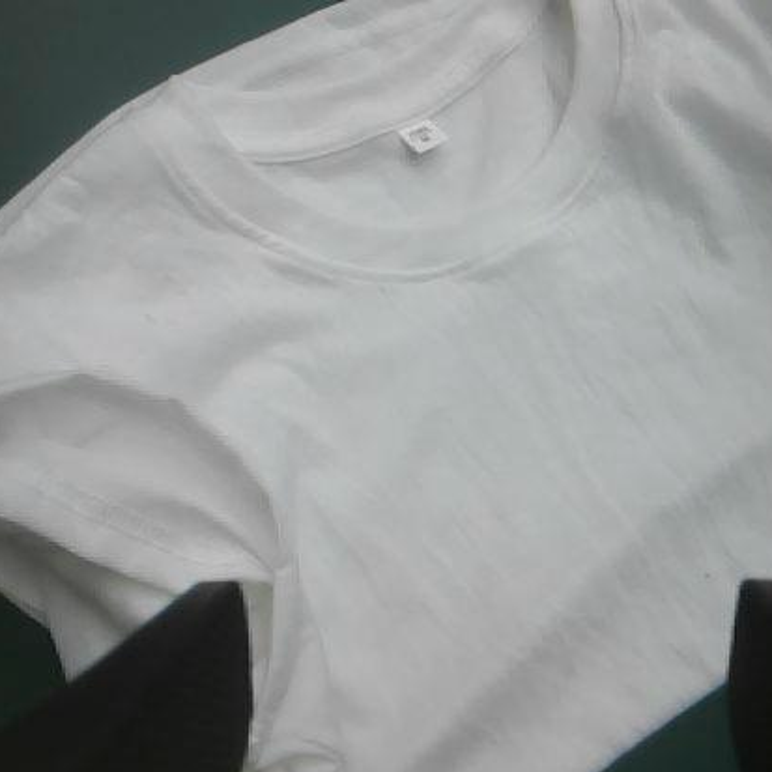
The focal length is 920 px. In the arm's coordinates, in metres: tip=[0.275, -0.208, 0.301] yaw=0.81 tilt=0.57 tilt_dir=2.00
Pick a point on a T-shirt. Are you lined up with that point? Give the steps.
T-shirt: pixel (486, 331)
Where the gripper would land: (356, 593)
Gap right in the picture ~ 0.051 m
Gap up in the picture ~ 0.098 m
Picture right, in the arm's axes = (cos(yaw), sin(yaw)) = (cos(0.81), sin(0.81)) = (0.689, 0.724)
Picture up, in the arm's axes = (-sin(yaw), cos(yaw)) = (-0.724, 0.689)
Move = gap right * picture right + gap up * picture up = 0.051 * (0.689, 0.724) + 0.098 * (-0.724, 0.689) = (-0.036, 0.104) m
Goal = tip + move = (0.275, -0.208) + (-0.036, 0.104) = (0.239, -0.104) m
Length of the move = sqrt((-0.036)**2 + 0.104**2) = 0.110 m
Lined up (within 0.02 m)? 0.110 >= 0.02, so no
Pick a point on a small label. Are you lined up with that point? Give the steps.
Small label: pixel (425, 135)
Where the gripper would land: (356, 593)
Gap right in the picture ~ 0.028 m
Gap up in the picture ~ 0.177 m
Picture right, in the arm's axes = (cos(yaw), sin(yaw)) = (cos(0.81), sin(0.81)) = (0.689, 0.724)
Picture up, in the arm's axes = (-sin(yaw), cos(yaw)) = (-0.724, 0.689)
Move = gap right * picture right + gap up * picture up = 0.028 * (0.689, 0.724) + 0.177 * (-0.724, 0.689) = (-0.109, 0.142) m
Goal = tip + move = (0.275, -0.208) + (-0.109, 0.142) = (0.166, -0.066) m
Length of the move = sqrt((-0.109)**2 + 0.142**2) = 0.179 m
Lined up (within 0.02 m)? 0.179 >= 0.02, so no
